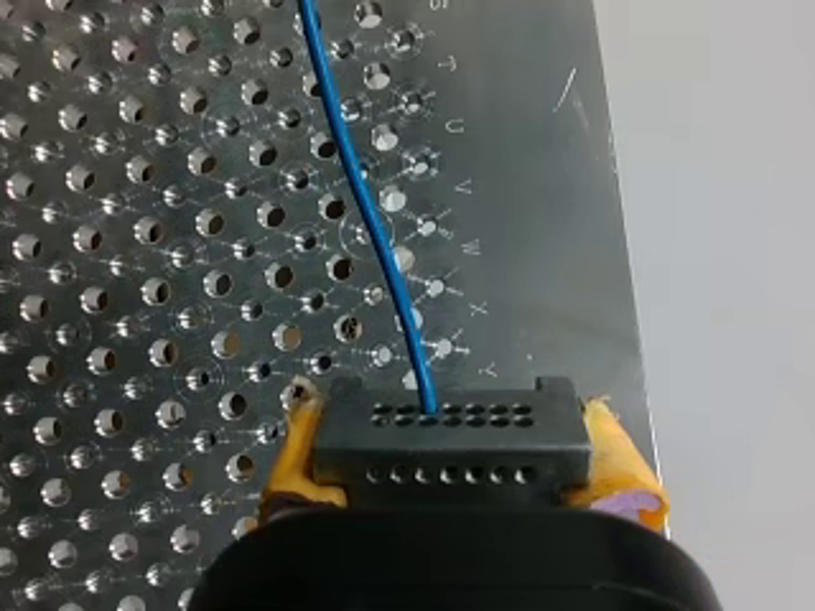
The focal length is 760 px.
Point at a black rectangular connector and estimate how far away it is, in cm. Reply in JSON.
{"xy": [497, 451], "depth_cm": 11.5}
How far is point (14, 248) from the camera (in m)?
0.252
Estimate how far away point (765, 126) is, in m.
0.251
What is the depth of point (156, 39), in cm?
25.3
